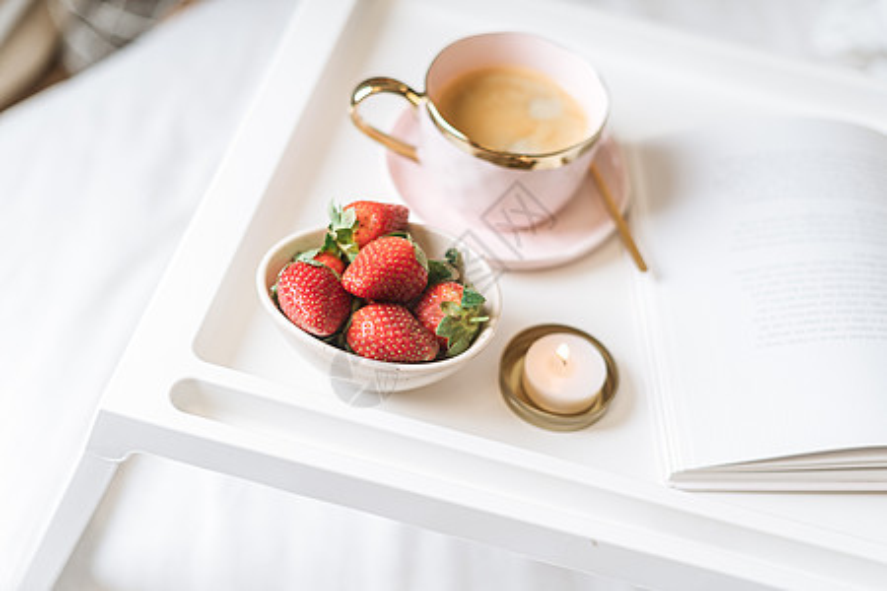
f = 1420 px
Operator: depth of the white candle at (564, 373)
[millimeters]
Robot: Roughly 663 mm
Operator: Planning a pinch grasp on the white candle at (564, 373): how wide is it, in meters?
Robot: Roughly 0.04 m
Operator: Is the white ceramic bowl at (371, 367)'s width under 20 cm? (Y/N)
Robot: Y
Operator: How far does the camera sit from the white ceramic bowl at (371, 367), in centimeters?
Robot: Roughly 62 cm
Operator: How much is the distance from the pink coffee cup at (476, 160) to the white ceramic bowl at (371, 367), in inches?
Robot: Roughly 5 in
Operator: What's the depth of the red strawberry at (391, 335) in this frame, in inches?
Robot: Roughly 24 in
